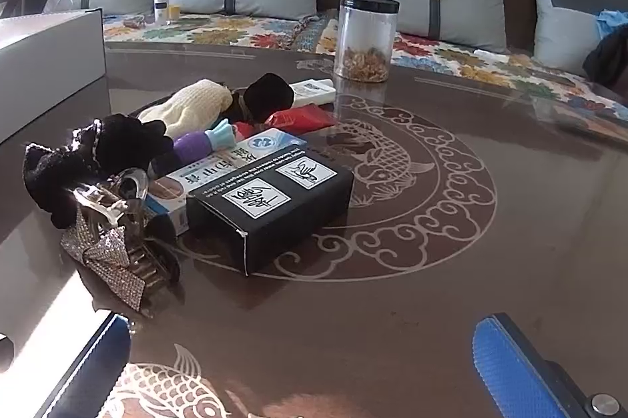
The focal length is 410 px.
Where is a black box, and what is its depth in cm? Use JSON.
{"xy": [282, 197], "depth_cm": 25.3}
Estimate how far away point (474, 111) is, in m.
0.509
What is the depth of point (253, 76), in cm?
54.8
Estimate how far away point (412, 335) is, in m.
0.211
